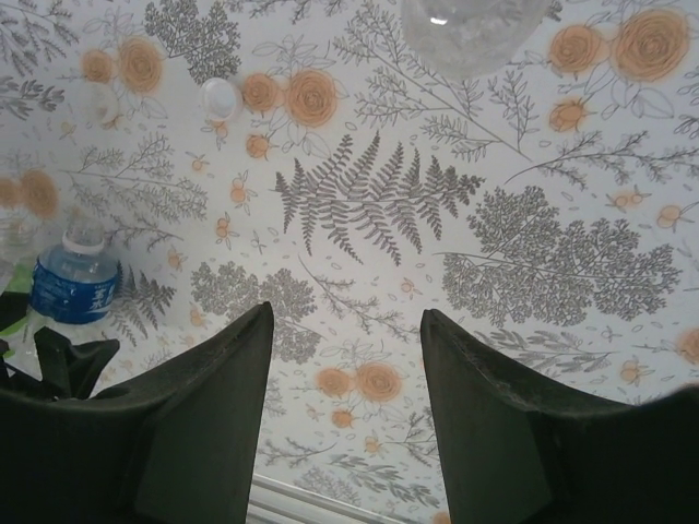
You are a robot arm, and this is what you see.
**If the whitish bottle cap at pixel (221, 98)'s image x-coordinate (increasing rightward) were mistakenly reported using the blue-label bottle at pixel (75, 278)'s, would the value be too small or too large?**
Too small.

**To slide the whitish bottle cap at pixel (221, 98) toward the centre of the photo, which side of it should I push, right or left?**
Left.

**Suppose the image were accidentally flipped left-to-right. On which side of centre would the blue-label bottle at pixel (75, 278) then be, right or left?**
Right.

